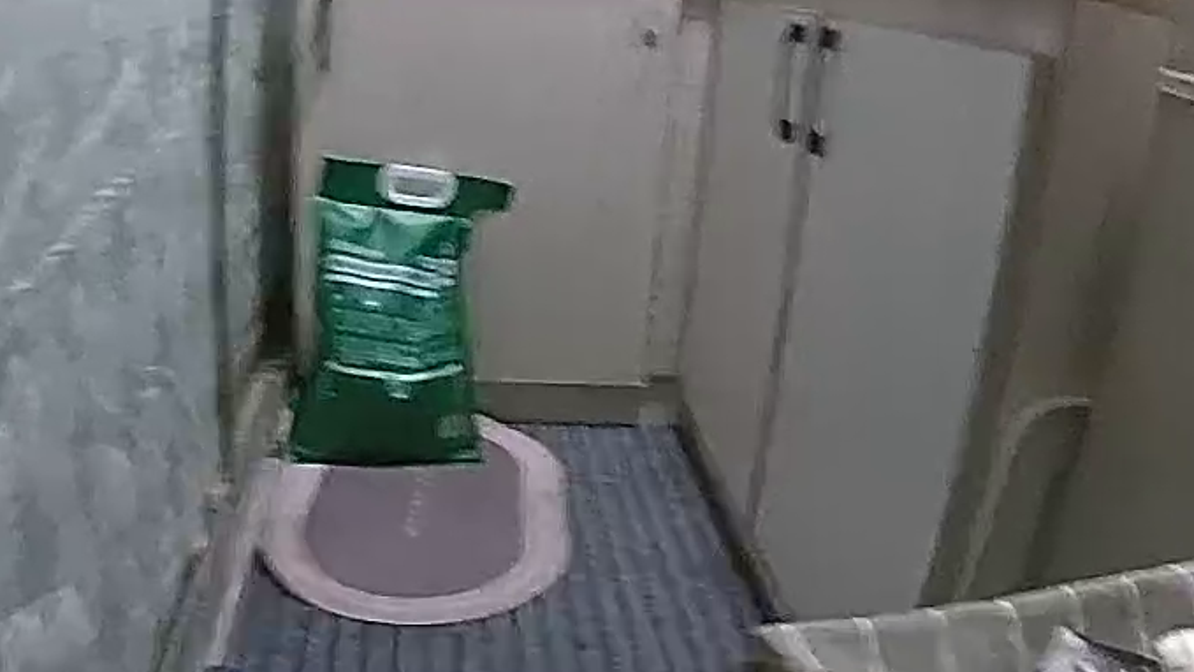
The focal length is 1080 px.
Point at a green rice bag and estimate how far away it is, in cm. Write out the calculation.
Location: (385, 394)
Opposite edges: (386, 462), (416, 168)
Apparent span = sqrt((416 - 386)^2 + (462 - 168)^2) = 296 px
Physical span: about 41.5 cm
Depth = focal length * physical span / apparent span = 1080 * 41.5 / 296 = 151.4 cm
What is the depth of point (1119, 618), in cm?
40.2
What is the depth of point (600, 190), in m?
1.542
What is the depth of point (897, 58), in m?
0.868
